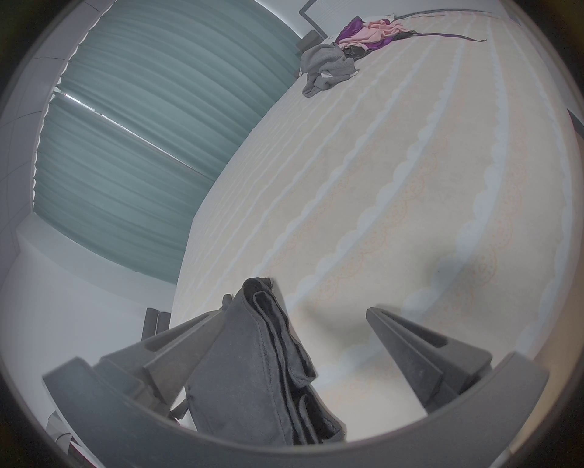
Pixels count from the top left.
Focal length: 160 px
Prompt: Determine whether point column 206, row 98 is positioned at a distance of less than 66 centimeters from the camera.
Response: nope

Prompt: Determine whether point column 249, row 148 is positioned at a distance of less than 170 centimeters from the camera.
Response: yep

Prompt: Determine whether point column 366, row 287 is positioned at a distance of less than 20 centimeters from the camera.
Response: yep

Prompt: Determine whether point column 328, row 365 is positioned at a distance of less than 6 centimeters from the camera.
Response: nope

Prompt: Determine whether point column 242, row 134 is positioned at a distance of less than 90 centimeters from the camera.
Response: nope

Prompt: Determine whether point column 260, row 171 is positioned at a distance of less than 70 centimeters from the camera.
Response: yep

